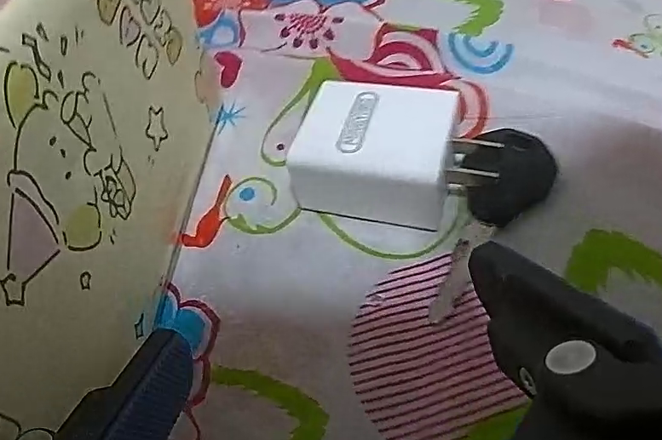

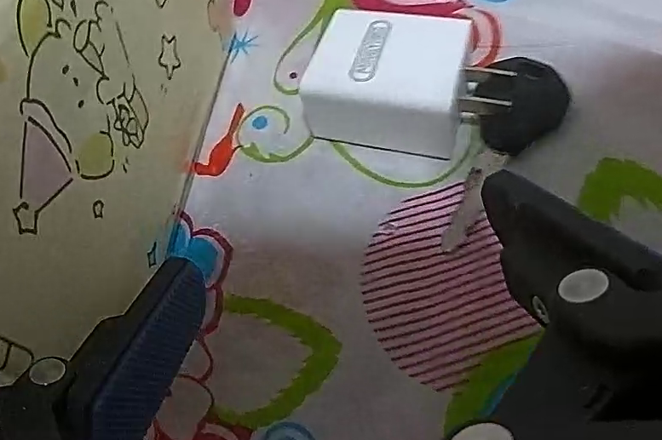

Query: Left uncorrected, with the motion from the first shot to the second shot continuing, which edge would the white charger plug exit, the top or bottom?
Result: top
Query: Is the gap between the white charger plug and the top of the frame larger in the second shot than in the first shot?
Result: no
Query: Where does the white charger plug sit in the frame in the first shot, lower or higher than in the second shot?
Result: lower
